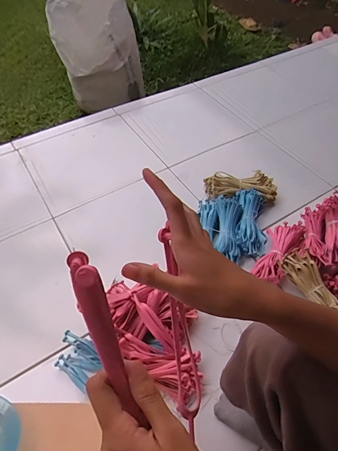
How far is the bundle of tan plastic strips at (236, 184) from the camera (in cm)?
101.7
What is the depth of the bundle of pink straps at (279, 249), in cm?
86.0
